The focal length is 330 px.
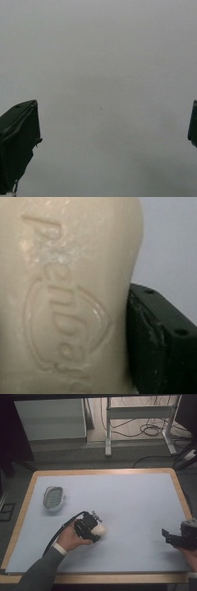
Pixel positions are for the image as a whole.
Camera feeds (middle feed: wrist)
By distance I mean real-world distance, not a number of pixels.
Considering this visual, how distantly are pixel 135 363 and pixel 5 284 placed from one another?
0.044 m

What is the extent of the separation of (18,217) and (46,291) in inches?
0.89

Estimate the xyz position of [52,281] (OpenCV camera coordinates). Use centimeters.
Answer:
(-1.3, -0.4, 9.0)

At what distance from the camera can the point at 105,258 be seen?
0.095m

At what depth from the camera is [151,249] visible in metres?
0.143

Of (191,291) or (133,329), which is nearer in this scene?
(133,329)

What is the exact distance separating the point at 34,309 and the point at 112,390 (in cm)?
3.1

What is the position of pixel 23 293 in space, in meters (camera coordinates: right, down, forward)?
(-0.021, -0.001, 0.089)

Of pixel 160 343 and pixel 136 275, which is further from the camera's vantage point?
pixel 136 275

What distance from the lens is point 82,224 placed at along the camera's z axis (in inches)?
3.67

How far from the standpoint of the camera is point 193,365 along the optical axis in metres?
0.081

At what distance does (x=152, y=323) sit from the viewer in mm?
88

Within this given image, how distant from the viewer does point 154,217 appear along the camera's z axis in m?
0.145

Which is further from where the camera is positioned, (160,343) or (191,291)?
(191,291)

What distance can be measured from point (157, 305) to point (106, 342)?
0.058 feet

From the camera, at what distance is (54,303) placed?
0.089 metres

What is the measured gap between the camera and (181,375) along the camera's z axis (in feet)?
0.267
